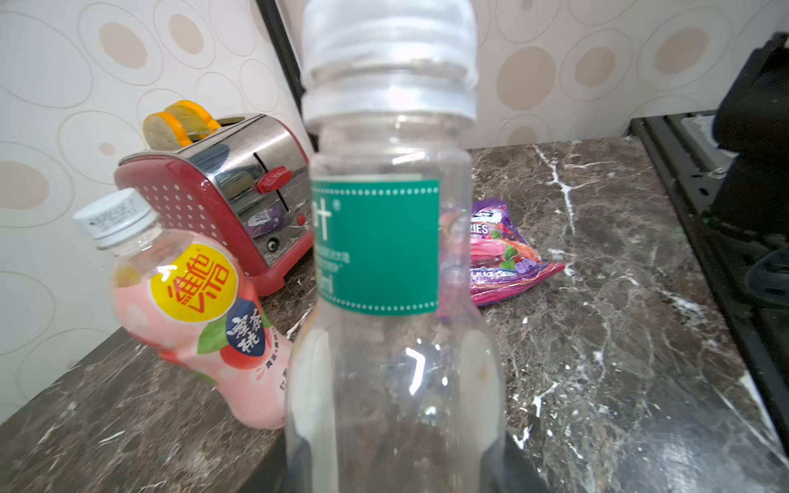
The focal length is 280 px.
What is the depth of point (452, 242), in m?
0.06
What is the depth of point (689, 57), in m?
0.44
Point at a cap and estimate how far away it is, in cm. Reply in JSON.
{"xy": [389, 56], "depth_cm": 5.1}
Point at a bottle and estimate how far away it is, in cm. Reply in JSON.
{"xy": [385, 255], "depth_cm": 5.8}
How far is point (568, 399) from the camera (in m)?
0.21
